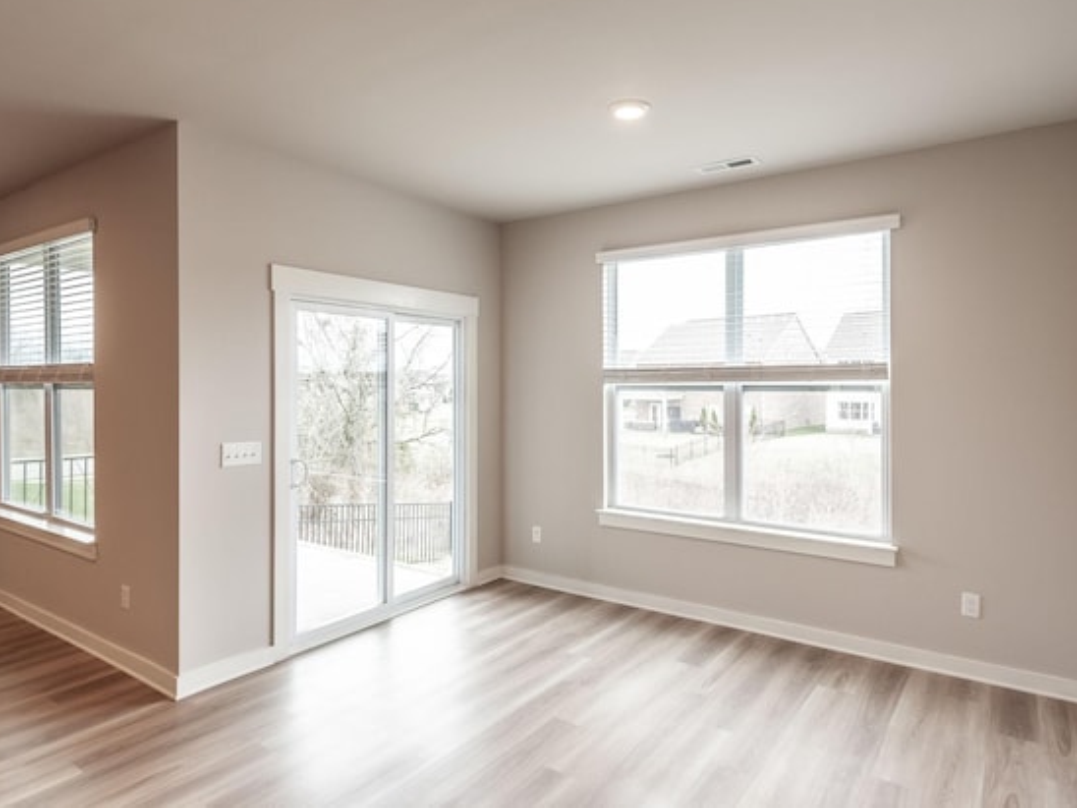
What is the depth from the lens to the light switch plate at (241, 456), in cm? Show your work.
Opposite edges: (220, 455), (262, 452)
Physical size parallel to the image plane ≈ 21.7 cm
Apparent size = √((262 − 220)² + (455 − 452)²) = 42 px
Focal length ≈ 680 px
Depth = focal length × physical size ÷ apparent size = 680 × 21.7 ÷ 42 = 351.3 cm
